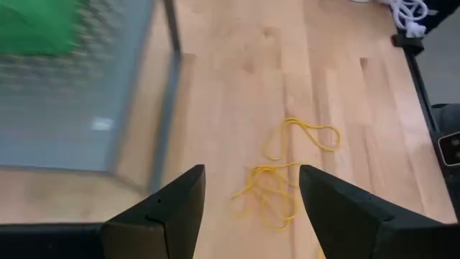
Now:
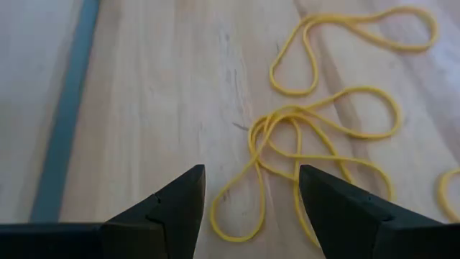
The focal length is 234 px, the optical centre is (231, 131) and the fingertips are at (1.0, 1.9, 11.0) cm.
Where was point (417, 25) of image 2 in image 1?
[333, 137]
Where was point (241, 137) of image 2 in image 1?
[245, 173]
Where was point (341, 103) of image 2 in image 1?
[290, 168]
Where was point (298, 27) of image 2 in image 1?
[282, 123]
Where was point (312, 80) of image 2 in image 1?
[281, 154]
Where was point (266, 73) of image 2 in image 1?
[262, 144]
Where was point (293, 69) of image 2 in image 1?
[274, 146]
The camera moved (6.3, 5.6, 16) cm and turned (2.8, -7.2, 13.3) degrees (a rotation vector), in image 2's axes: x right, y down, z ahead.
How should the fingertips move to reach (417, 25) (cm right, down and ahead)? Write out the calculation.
Same point in image 1: (333, 137)
Lens distortion: small
Corrected for the turn = (333, 137) rotated by (-2.8, 7.2, -13.3) degrees = (370, 120)
Disparity in y = 120 − 25 = 95 px
Pixels from centre = 120 − 131 = -11 px
Depth = (focal length × move down − pixels from centre × move ahead) / disparity = (234 × 5.6 − (-11) × 16) / 95 = (1310.4 − (-176)) / 95 = 1486.4 / 95 = 15.6 cm
Right of the camera ≈ 12.6 cm
Down from the camera ≈ -7.2 cm
From the fingertips = (right, down, depth) − fingertips = (12.6, -7.2, 15.6) − (1.0, 1.9, 11.0) = (11.6, -9.1, 4.6) cm
Would the fingertips close on that exact spot? no
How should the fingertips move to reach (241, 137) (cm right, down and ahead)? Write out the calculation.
Same point in image 1: (245, 173)
Lens distortion: small
Corrected for the turn = (245, 173) rotated by (-2.8, 7.2, -13.3) degrees = (286, 178)
Disparity in x = 286 − 241 = 45 px
Pixels from centre = 286 − 231 = 55 px
Depth = (focal length × move right − pixels from centre × move ahead) / disparity = (234 × 6.3 − 55 × 16) / 45 = (1474.2 − 880) / 45 = 594.2 / 45 = 13.2 cm
Right of the camera = (x − centre x) × depth / focal length = (241 − 231) × 13.2 / 234 = 0.6 cm
Down from the camera = (y − centre y) × depth / focal length = (137 − 131) × 13.2 / 234 = 0.3 cm
From the fingertips = (right, down, depth) − fingertips = (0.6, 0.3, 13.2) − (1.0, 1.9, 11.0) = (-0.4, -1.6, 2.2) cm
Would the fingertips close on that exact spot? no
